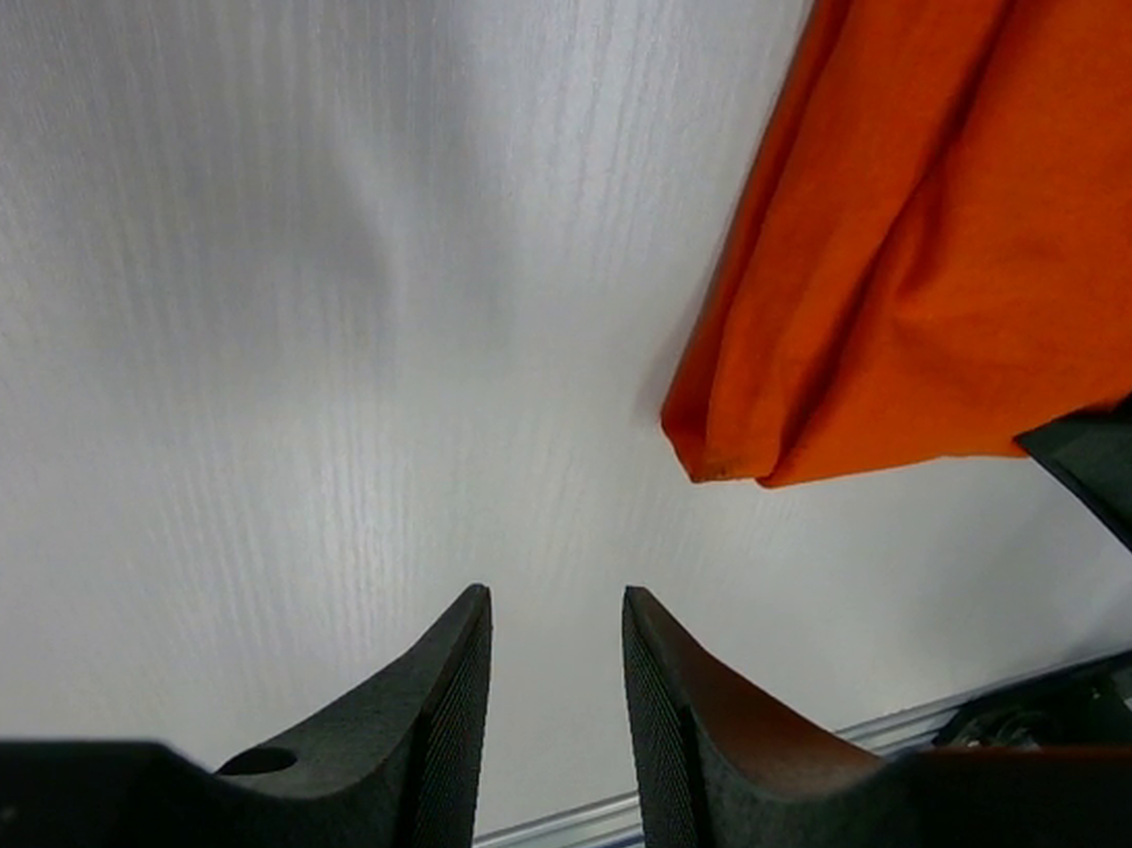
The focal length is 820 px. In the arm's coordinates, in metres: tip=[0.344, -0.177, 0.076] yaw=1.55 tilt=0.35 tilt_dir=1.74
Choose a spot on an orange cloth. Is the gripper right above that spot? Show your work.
Orange cloth: at (981, 229)
Spot straight below the gripper: (459, 383)
Gap right in the image ≈ 0.123 m
Gap up in the image ≈ 0.029 m
Image right, in the arm's axes = (cos(yaw), sin(yaw)) = (cos(1.55), sin(1.55)) = (0.021, 1.000)
Image up, in the arm's axes = (-sin(yaw), cos(yaw)) = (-1.000, 0.021)
Move = gap right × image right + gap up × image up = 0.123 × (0.021, 1.000) + 0.029 × (-1.000, 0.021) = (-0.026, 0.124) m
Target = tip + move = (0.344, -0.177) + (-0.026, 0.124) = (0.318, -0.053) m
Distance to move = √((-0.026)² + 0.124²) = 0.127 m
Lined up (within 0.02 m)? 0.127 ≥ 0.02, so no
